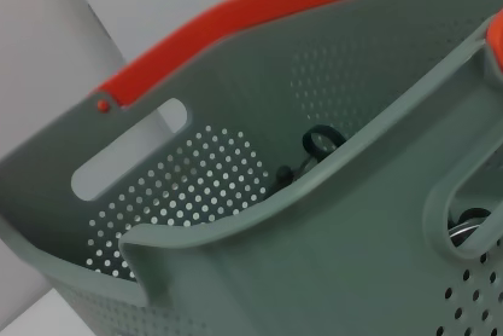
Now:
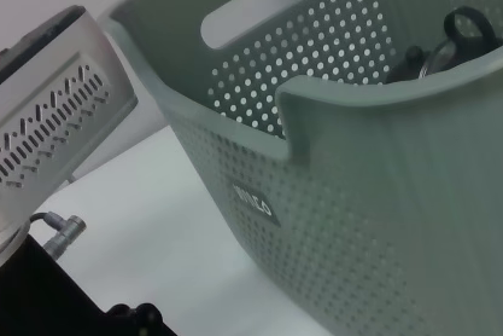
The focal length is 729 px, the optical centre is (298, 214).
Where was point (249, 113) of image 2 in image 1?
hidden
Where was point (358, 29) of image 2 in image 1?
[229, 159]
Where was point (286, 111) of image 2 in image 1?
[134, 259]
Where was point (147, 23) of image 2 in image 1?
[14, 188]
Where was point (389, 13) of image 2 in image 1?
[254, 140]
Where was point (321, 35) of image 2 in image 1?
[193, 170]
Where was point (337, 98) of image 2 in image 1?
[172, 242]
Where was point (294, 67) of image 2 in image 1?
[172, 204]
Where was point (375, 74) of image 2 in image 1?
[253, 197]
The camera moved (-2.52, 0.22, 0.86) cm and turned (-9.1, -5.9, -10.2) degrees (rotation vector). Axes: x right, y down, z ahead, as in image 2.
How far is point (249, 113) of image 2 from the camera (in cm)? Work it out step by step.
In image 1: hidden, so can't triangulate
Estimated depth ≈ 54.6 cm
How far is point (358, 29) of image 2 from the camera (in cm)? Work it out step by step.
In image 1: (229, 159)
Lens distortion: small
Without the rotation = (229, 159) rotated by (9.1, 5.9, 10.2) degrees = (325, 36)
Shift in x = 325 - 358 = -33 px
Pixels from centre = 325 - 298 = 27 px
Depth = (focal length * move right - pixels from centre * move ahead) / shift = (729 * (-2.52) - 27 * 0.86) / (-33) = (-1837.08 - 23.22) / (-33) = -1860.3 / (-33) = 56.4 cm
